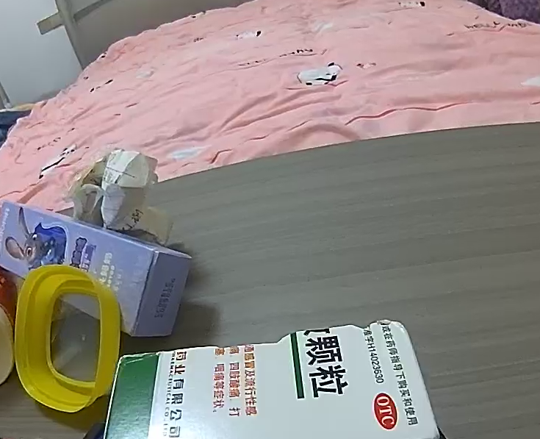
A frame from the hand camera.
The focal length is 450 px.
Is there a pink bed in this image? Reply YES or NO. YES
